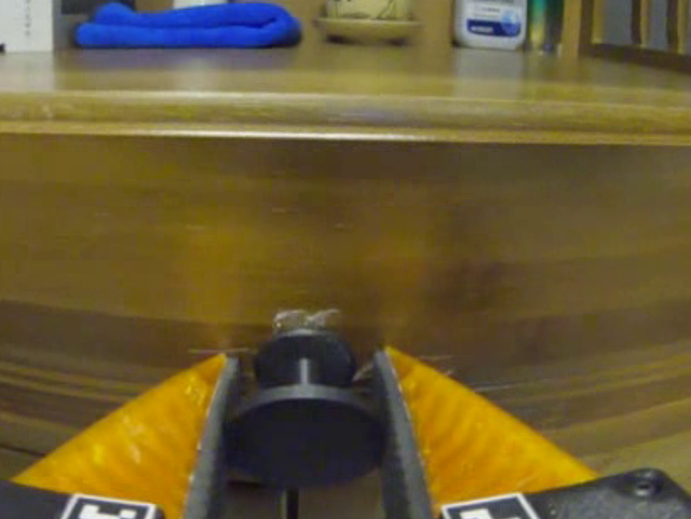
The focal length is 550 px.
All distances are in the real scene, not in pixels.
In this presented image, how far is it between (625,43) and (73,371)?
457 millimetres

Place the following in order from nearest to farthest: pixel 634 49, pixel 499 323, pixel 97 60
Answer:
1. pixel 499 323
2. pixel 97 60
3. pixel 634 49

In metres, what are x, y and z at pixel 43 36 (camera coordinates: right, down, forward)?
(-0.184, -0.147, 0.272)

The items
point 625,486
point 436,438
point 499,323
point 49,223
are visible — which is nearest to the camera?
point 625,486

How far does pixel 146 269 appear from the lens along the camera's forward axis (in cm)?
13.6

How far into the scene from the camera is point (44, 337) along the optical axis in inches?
5.66

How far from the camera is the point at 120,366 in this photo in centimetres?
14.9

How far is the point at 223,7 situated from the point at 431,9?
0.707 ft

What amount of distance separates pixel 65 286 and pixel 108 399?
0.149 ft

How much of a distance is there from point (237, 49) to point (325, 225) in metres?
0.21

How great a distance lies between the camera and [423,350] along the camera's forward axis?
0.15 m

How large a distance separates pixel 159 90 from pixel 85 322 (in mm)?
75

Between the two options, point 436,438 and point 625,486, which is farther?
point 436,438

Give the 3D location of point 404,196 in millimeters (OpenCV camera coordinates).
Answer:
(14, -17, 131)

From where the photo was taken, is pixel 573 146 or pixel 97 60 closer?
pixel 573 146

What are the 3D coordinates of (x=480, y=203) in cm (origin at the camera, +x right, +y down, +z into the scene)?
(3.3, -1.5, 13.3)

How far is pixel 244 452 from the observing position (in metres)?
0.12

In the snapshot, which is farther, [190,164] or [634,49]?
[634,49]

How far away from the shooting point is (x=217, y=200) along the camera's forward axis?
12.8 cm

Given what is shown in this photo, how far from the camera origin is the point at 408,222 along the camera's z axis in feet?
0.44

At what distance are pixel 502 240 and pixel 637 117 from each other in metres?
0.06

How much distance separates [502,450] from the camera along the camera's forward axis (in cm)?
10.0

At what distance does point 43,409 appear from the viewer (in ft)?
0.52
